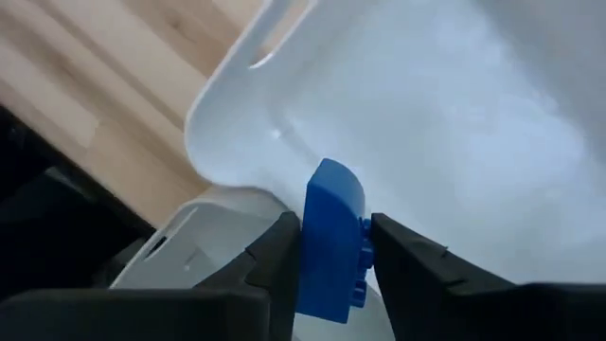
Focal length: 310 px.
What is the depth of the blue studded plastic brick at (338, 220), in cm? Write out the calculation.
Actual span ≈ 5.4 cm
Opposite edges: (332, 321), (342, 165)
Span in pixels = √((342 − 332)² + (321 − 165)²) = 156 px
Depth = focal length × actual span / span in pixels = 310 × 5.4 / 156 = 10.7 cm
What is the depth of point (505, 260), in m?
0.187
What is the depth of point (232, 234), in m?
0.239
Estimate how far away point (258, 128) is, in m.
0.191
